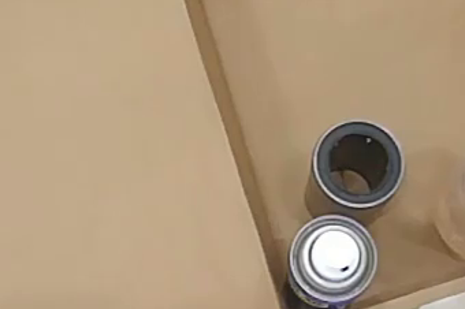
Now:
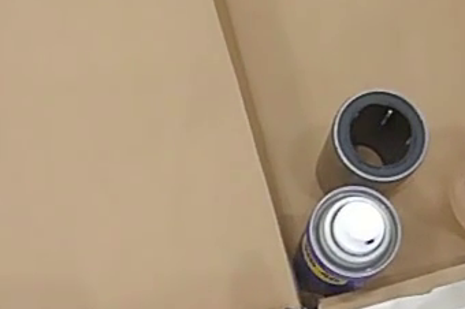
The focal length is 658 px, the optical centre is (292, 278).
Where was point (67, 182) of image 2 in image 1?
[66, 219]
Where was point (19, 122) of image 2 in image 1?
[21, 164]
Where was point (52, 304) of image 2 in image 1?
out of view
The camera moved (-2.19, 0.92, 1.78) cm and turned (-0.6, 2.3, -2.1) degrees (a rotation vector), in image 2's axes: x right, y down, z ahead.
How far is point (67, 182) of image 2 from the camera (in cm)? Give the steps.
In image 1: (66, 219)
Lens distortion: small
Corrected for the turn = (66, 219) rotated by (0.6, -2.3, 2.1) degrees = (38, 202)
Disparity in x = 38 - 67 = -29 px
Pixels from centre = 38 - 292 = -254 px
Depth = (focal length * move right - pixels from centre * move ahead) / disparity = (658 * (-2.19) - (-254) * 1.78) / (-29) = (-1441.02 - (-452.12)) / (-29) = -988.9 / (-29) = 34.1 cm
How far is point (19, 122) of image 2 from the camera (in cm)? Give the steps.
In image 1: (21, 164)
Lens distortion: small
Corrected for the turn = (21, 164) rotated by (0.6, -2.3, 2.1) degrees = (-6, 144)
Disparity in x = -6 - 19 = -25 px
Pixels from centre = -6 - 292 = -298 px
Depth = (focal length * move right - pixels from centre * move ahead) / disparity = (658 * (-2.19) - (-298) * 1.78) / (-25) = (-1441.02 - (-530.44)) / (-25) = -910.58 / (-25) = 36.4 cm
